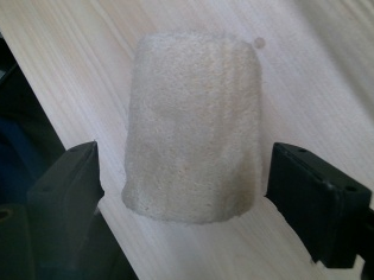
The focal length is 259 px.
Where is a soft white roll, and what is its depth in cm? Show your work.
Position in the image: (194, 127)
Edges: (189, 221), (200, 32)
Size in pixels = √((200 − 189)² + (221 − 32)²) = 189 px
Actual size ≈ 7.5 cm
Depth = focal length × actual size ÷ size in pixels = 259 × 7.5 ÷ 189 = 10.3 cm
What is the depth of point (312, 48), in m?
0.135
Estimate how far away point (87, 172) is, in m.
0.084
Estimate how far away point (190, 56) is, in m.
0.101
